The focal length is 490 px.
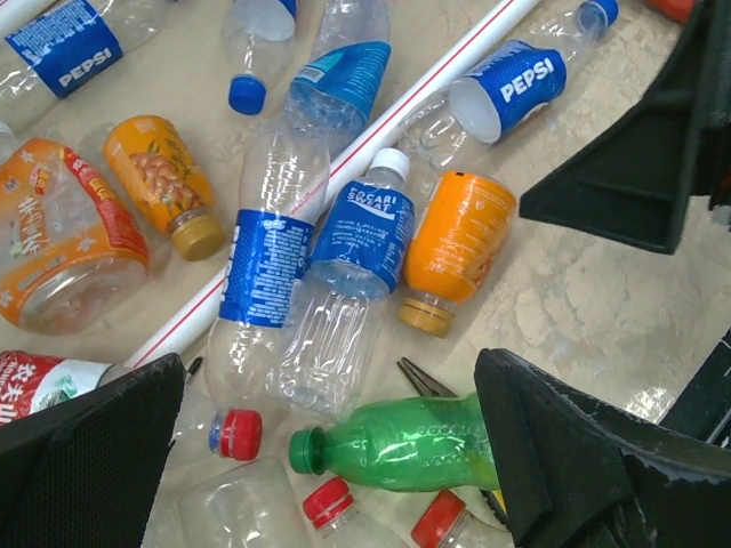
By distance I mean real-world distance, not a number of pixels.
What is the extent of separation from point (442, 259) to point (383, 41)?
20.3 cm

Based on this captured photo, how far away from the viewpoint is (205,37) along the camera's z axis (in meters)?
0.481

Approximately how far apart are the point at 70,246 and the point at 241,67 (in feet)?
0.667

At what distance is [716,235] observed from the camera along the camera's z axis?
0.390 meters

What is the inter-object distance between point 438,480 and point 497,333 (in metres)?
0.123

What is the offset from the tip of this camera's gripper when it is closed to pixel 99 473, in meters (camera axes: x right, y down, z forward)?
(-0.043, 0.013, -0.054)

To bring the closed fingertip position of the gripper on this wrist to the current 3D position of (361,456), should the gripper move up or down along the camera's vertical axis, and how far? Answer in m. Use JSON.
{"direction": "down", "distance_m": 0.093}

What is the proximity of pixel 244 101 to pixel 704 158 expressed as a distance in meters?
0.340

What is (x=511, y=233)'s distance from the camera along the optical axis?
40.2 cm

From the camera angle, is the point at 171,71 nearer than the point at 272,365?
No

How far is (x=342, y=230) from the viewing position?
344mm

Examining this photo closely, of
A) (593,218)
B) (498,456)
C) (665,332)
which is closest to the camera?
(498,456)

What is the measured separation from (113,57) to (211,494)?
0.412m

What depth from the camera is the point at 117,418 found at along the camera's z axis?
0.330 ft

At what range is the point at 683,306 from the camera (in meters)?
0.376

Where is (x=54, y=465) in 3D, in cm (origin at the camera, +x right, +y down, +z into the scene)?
(-5.1, 3.1, 7.9)

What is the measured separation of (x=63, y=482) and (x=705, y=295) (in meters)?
0.431

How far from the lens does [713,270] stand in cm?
38.2

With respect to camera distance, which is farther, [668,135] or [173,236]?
[173,236]

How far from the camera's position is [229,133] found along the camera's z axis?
44.8cm

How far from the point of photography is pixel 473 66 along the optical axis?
41.1 cm

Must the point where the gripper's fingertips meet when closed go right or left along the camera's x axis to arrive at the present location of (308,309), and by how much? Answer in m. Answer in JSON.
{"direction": "left", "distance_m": 0.030}

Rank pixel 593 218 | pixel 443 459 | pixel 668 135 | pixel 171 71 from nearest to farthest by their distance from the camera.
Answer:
pixel 668 135 < pixel 593 218 < pixel 443 459 < pixel 171 71

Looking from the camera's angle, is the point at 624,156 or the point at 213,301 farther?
the point at 213,301

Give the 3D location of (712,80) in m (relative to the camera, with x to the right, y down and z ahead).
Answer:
(0.132, -0.074, 0.187)

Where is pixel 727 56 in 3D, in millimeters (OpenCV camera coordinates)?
(135, -81, 182)

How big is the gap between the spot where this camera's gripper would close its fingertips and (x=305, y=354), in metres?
0.178
